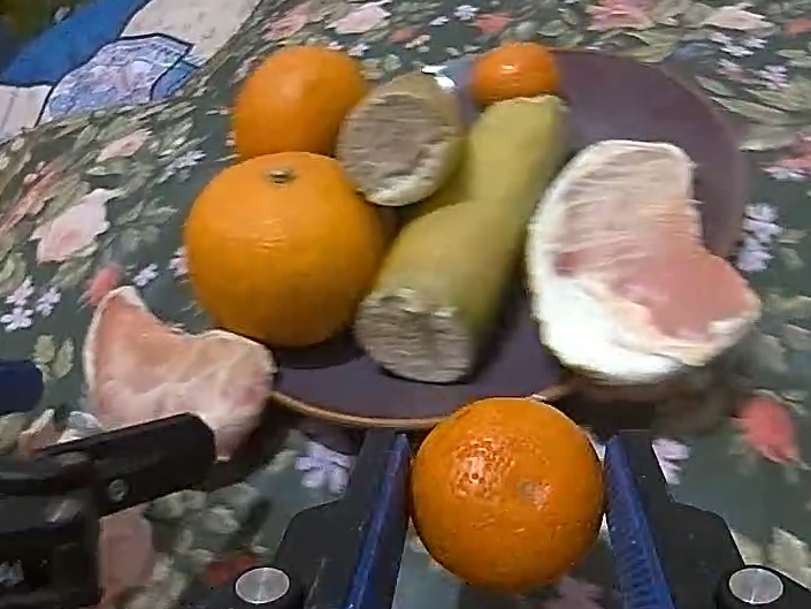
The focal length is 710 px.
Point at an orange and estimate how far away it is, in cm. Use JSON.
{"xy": [505, 474], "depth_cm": 10.9}
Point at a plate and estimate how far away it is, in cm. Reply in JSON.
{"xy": [613, 96], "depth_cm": 27.7}
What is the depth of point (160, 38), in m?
0.87
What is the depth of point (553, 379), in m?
0.18
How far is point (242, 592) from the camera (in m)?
0.07
